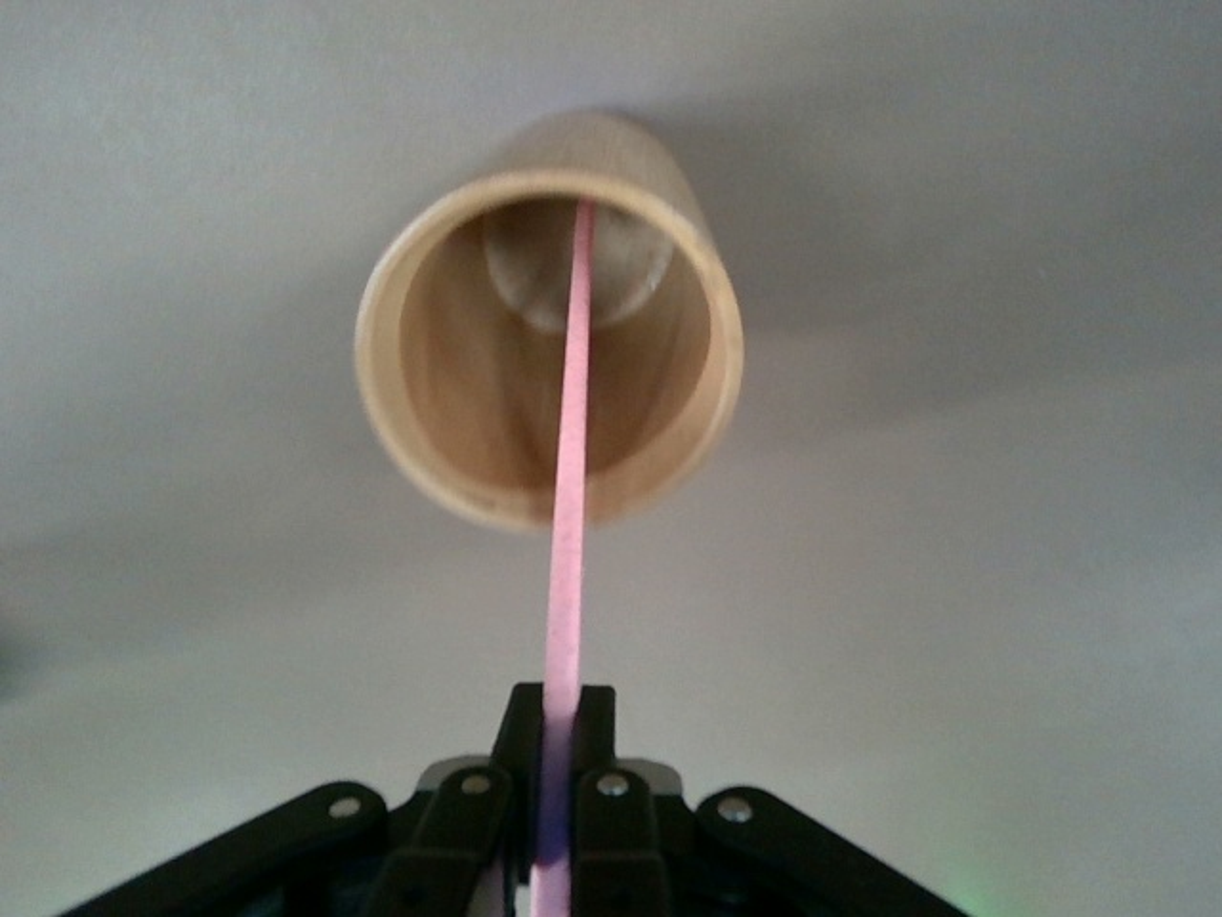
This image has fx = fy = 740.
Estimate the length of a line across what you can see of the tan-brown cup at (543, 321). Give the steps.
True size ≈ 7.7 cm
Endpoints: (443, 196), (674, 483)
Apparent size = √((674 − 443)² + (483 − 196)²) = 368 px
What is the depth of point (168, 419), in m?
0.30
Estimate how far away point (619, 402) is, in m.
0.21
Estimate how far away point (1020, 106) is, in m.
0.24
